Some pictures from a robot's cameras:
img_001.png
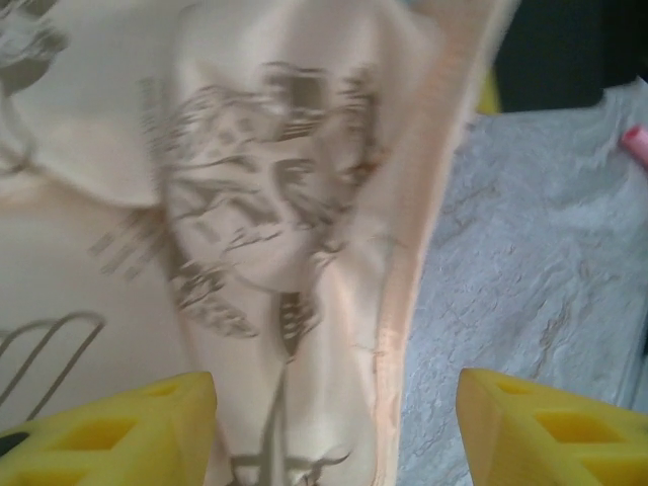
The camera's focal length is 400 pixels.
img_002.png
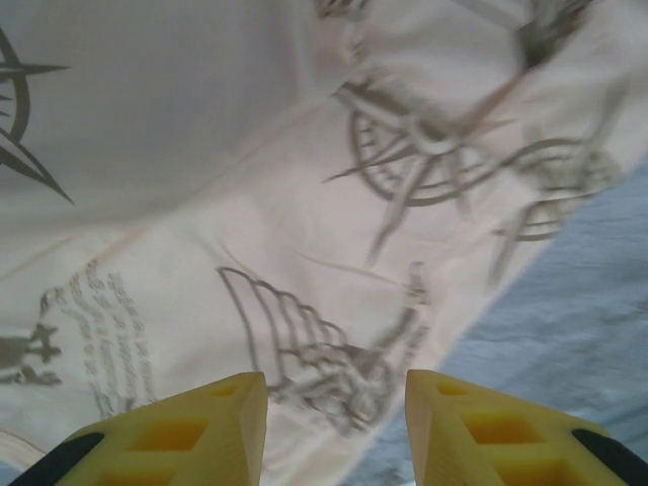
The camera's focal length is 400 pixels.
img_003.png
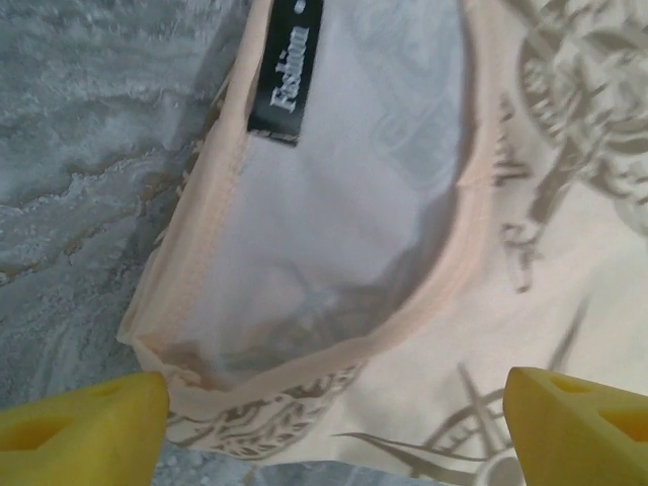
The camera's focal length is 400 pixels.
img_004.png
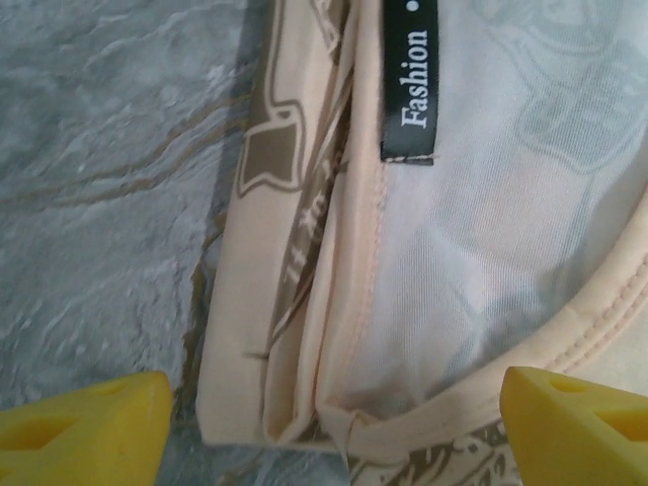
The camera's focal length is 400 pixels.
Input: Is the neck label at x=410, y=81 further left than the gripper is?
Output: no
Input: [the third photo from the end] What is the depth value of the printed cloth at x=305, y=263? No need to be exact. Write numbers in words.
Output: one hundred eighty-two millimetres
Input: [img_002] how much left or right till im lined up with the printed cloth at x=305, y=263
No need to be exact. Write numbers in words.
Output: left thirteen millimetres
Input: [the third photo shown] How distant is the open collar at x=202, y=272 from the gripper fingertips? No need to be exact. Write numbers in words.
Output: fifty-seven millimetres
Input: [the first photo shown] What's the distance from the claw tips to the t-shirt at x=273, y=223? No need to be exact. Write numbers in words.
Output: seventy-two millimetres
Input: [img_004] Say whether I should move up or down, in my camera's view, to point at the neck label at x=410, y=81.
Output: up
